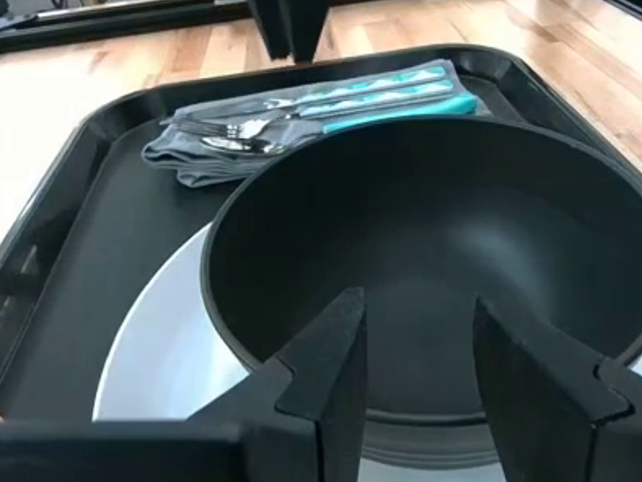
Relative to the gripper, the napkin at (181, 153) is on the left.
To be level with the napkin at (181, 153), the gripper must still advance 25 centimeters.
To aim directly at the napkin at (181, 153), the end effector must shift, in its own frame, down.
